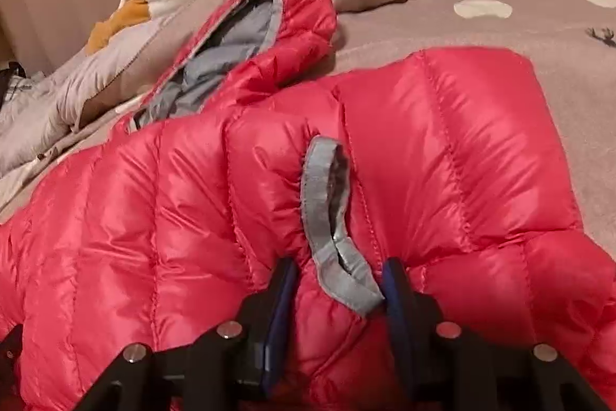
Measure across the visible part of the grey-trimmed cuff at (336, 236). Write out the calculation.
True span ≈ 6.3 cm
Endpoints: (311, 140), (357, 313)
Span in pixels = √((357 - 311)² + (313 - 140)²) = 179 px
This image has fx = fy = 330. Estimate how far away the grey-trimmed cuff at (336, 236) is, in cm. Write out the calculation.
Distance from the camera = focal length × true span / span in pixels = 330 × 6.3 / 179 = 11.6 cm
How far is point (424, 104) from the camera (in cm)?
12.2
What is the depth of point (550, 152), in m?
0.10
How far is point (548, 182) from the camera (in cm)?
9.7
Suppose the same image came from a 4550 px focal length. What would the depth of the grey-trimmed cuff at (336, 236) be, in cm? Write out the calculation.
Distance from the camera = focal length × true span / span in pixels = 4550 × 6.3 / 179 = 160.1 cm
